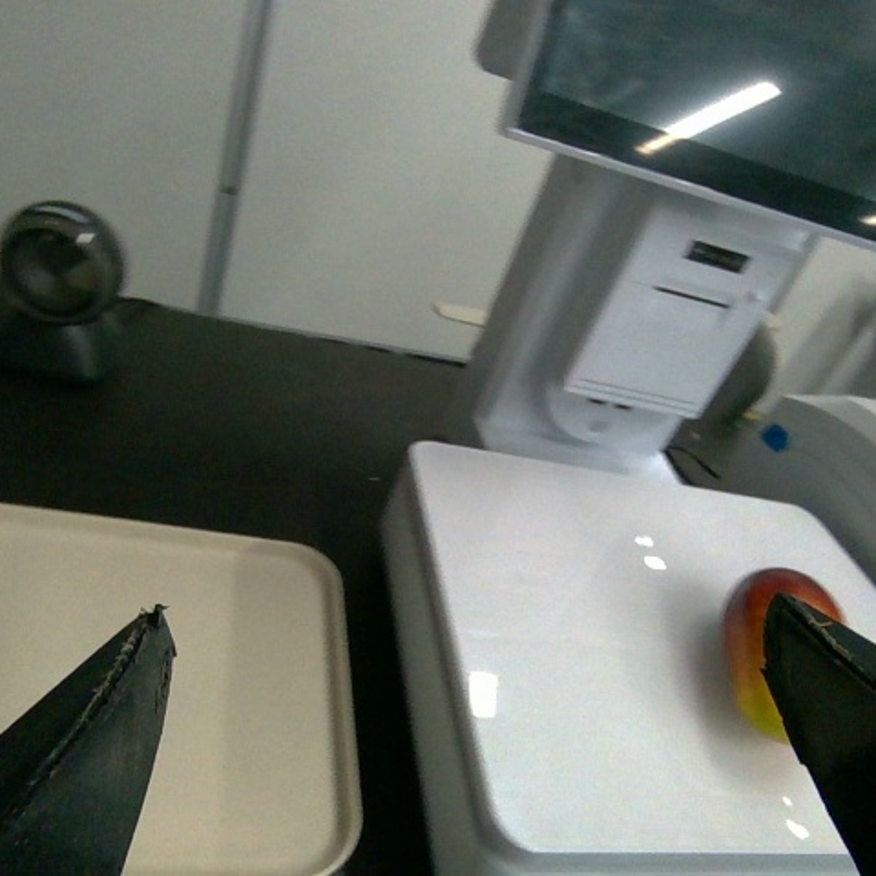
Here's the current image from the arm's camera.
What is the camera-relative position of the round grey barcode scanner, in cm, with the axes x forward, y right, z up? [55.0, -25.2, 13.9]
